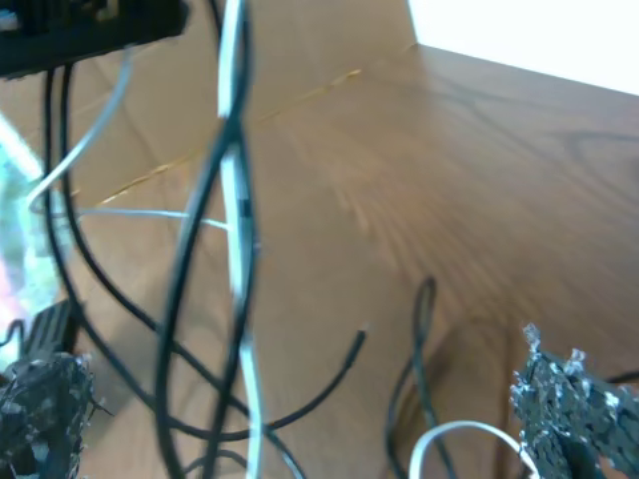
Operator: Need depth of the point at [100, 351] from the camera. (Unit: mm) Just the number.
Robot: 494
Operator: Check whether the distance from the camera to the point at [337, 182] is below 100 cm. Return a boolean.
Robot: True
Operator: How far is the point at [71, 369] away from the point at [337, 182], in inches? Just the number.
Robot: 20.6
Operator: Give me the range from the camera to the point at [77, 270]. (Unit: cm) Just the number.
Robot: 67.4
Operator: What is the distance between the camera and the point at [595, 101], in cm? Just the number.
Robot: 52.7
